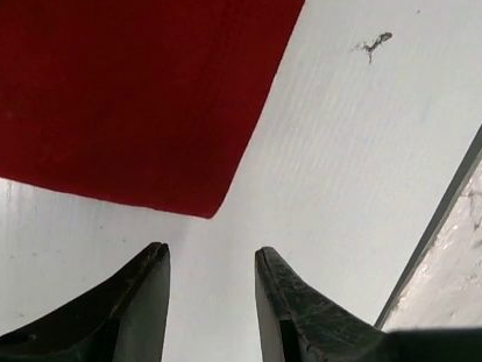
Input: you're the gripper. is the cloth at pixel [83, 54] less than 10 cm from your fingertips? Format: JSON
Output: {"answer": true}
